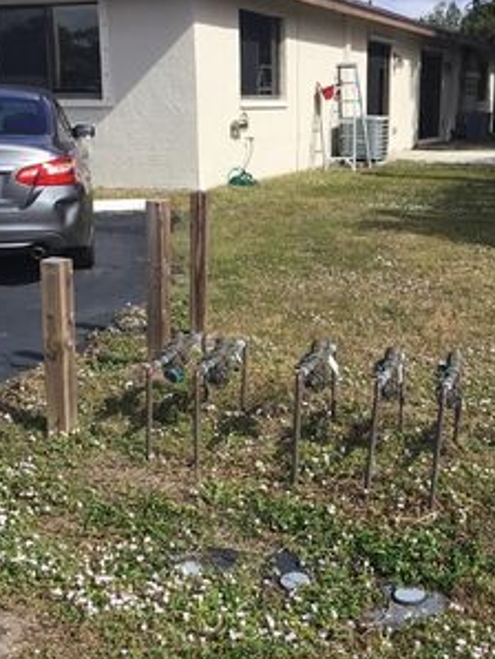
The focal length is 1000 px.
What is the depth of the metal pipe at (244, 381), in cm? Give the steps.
Edge pixels: (243, 340), (243, 413)
Real size ≈ 34.0 cm
Size in the image = 413 - 340 = 73 px
Depth = focal length × real size / size in the image = 1000 × 34.0 / 73 = 465.8 cm
